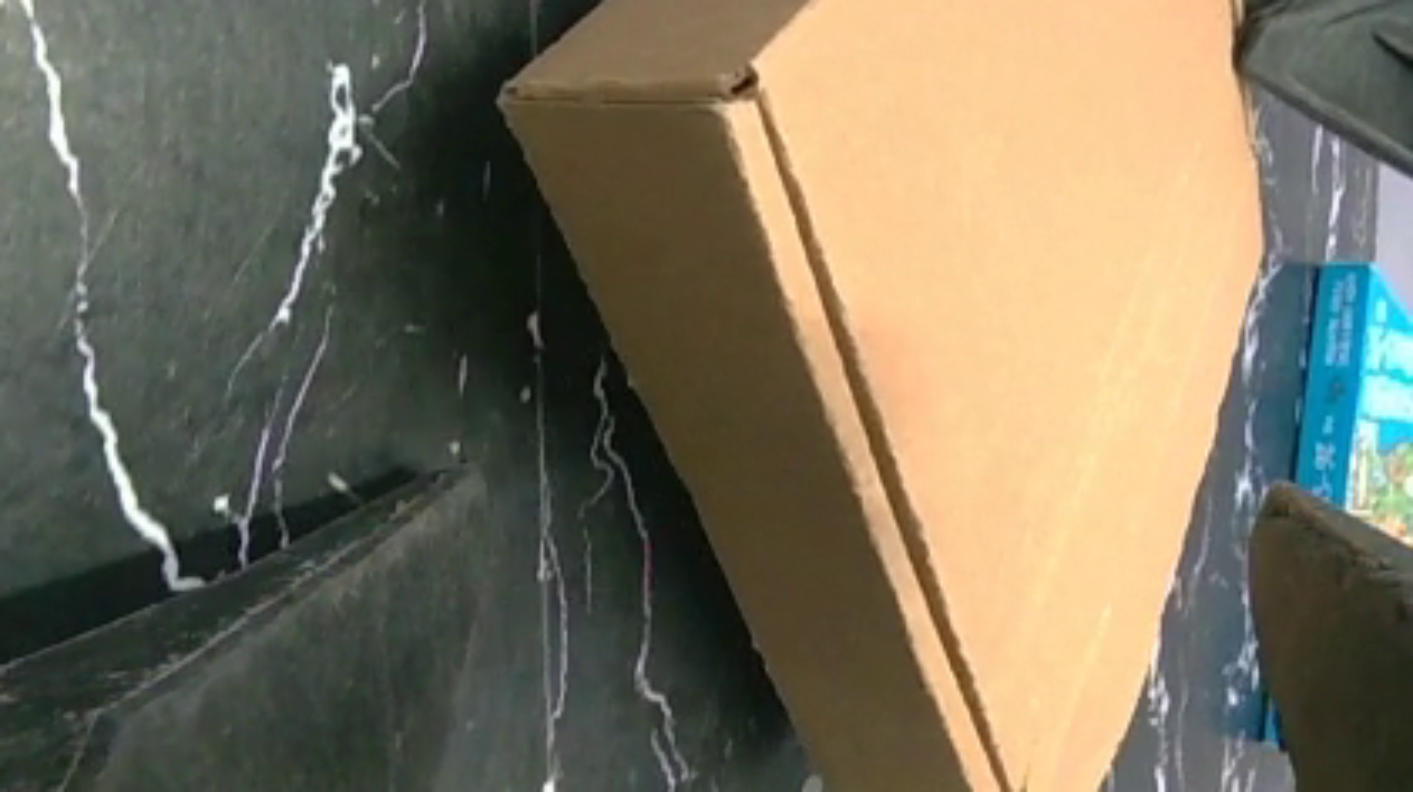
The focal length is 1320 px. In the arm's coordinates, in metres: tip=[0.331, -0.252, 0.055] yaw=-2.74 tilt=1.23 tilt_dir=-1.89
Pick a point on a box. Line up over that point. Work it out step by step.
Box: pixel (931, 169)
Where the gripper would land: (575, 478)
Error right in the image ≈ 0.020 m
Error up in the image ≈ 0.040 m
Image right, in the arm's axes = (cos(yaw), sin(yaw)) = (cos(-2.74), sin(-2.74)) = (-0.920, -0.391)
Image up, in the arm's axes = (-sin(yaw), cos(yaw)) = (0.391, -0.920)
Move = error right × image right + error up × image up = 0.020 × (-0.920, -0.391) + 0.040 × (0.391, -0.920) = (-0.003, -0.045) m
Goal = tip + move = (0.331, -0.252) + (-0.003, -0.045) = (0.328, -0.297) m
Length of the move = √((-0.003)² + (-0.045)²) = 0.045 m
Lined up to begin with (within 0.02 m)? 0.045 ≥ 0.02, so no
